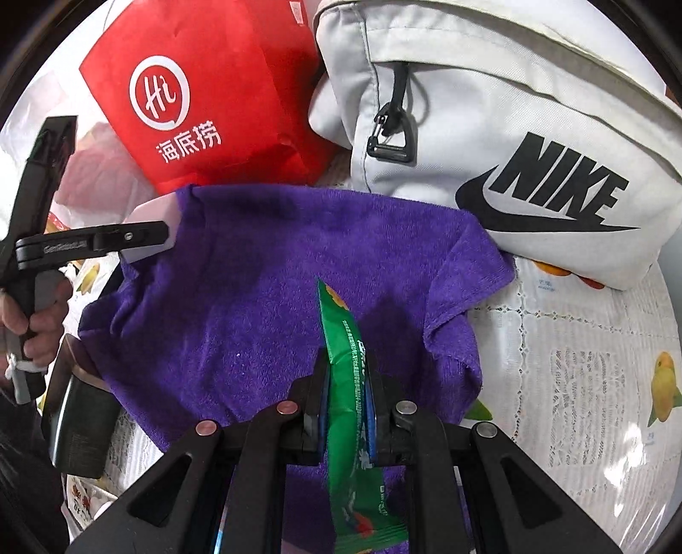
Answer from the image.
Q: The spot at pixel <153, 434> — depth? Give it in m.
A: It's 0.128 m away.
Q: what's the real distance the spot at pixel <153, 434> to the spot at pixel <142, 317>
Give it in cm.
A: Around 12.3 cm.
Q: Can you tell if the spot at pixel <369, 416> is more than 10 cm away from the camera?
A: No
